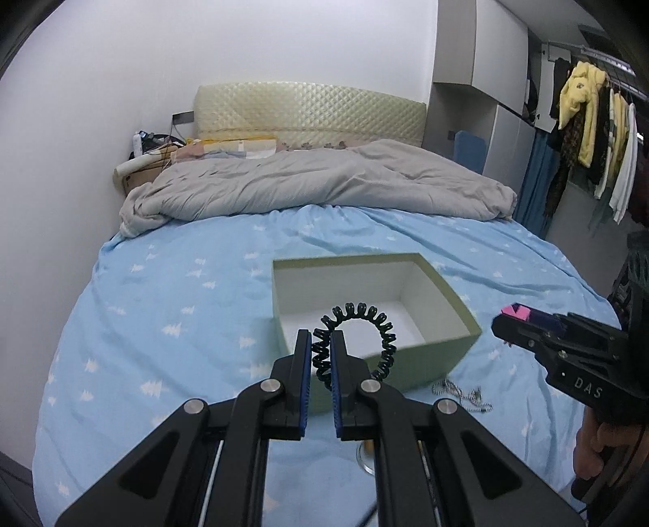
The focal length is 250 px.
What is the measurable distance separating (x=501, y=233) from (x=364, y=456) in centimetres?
94.3

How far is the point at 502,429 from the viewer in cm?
23.6

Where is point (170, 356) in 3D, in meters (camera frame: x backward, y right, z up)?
(-0.309, -0.220, -0.125)

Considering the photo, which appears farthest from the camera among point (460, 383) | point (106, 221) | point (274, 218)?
point (106, 221)

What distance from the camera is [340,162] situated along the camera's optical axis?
3.480ft

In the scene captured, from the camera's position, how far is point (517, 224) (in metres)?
0.911

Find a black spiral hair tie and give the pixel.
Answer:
[356, 340]

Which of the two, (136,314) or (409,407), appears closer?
(409,407)

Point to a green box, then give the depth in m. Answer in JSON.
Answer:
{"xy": [462, 315], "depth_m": 0.301}

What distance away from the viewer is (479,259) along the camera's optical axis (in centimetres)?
60.9

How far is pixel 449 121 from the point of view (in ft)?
5.571

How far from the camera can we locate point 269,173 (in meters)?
0.752

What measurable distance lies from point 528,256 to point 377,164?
795 mm

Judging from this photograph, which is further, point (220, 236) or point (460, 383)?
point (220, 236)

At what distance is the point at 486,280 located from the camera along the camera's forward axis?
515 mm

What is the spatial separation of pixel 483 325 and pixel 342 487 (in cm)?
39.0

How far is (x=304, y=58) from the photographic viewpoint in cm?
129.9

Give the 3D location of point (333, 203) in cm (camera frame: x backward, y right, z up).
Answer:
(-77.5, 4.7, 21.8)

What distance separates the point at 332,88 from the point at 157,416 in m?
1.923
